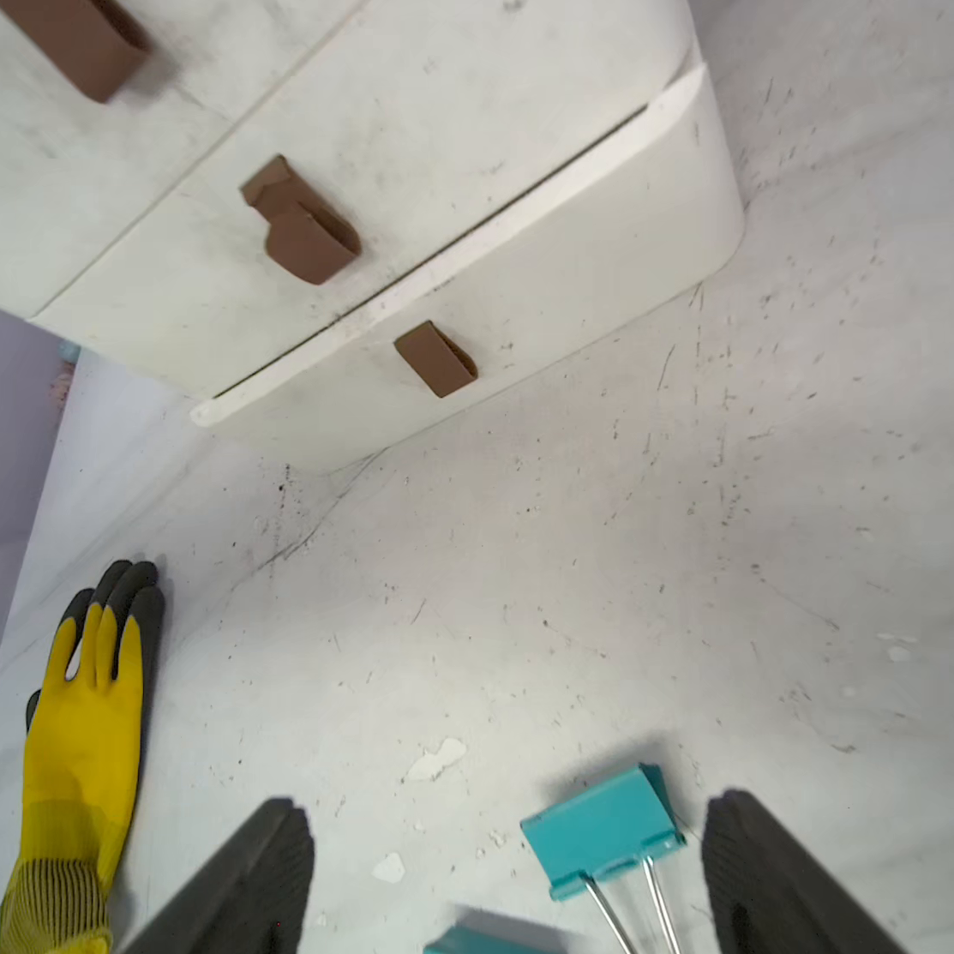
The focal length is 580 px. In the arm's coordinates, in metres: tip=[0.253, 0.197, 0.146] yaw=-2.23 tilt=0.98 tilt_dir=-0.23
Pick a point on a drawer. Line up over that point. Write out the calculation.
Drawer: at (450, 99)
Going straight down, the gripper lands at: (707, 789)
Offset right in the picture ~ -0.025 m
Offset up in the picture ~ 0.191 m
Picture right, in the arm's axes = (cos(yaw), sin(yaw)) = (cos(-2.23), sin(-2.23)) = (-0.612, -0.790)
Picture up, in the arm's axes = (-sin(yaw), cos(yaw)) = (0.790, -0.612)
Move = offset right * picture right + offset up * picture up = -0.025 * (-0.612, -0.790) + 0.191 * (0.790, -0.612) = (0.166, -0.097) m
Target = tip + move = (0.253, 0.197) + (0.166, -0.097) = (0.419, 0.100) m
Length of the move = sqrt(0.166**2 + (-0.097)**2) = 0.192 m
Already lined up (within 0.02 m)? 0.192 >= 0.02, so no
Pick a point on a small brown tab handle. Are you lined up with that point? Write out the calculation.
Small brown tab handle: at (313, 242)
Going straight down, the gripper lands at: (707, 789)
Offset right in the picture ~ -0.087 m
Offset up in the picture ~ 0.169 m
Picture right, in the arm's axes = (cos(yaw), sin(yaw)) = (cos(-2.23), sin(-2.23)) = (-0.612, -0.790)
Picture up, in the arm's axes = (-sin(yaw), cos(yaw)) = (0.790, -0.612)
Move = offset right * picture right + offset up * picture up = -0.087 * (-0.612, -0.790) + 0.169 * (0.790, -0.612) = (0.187, -0.035) m
Target = tip + move = (0.253, 0.197) + (0.187, -0.035) = (0.440, 0.162) m
Length of the move = sqrt(0.187**2 + (-0.035)**2) = 0.190 m
Lined up (within 0.02 m)? 0.190 >= 0.02, so no
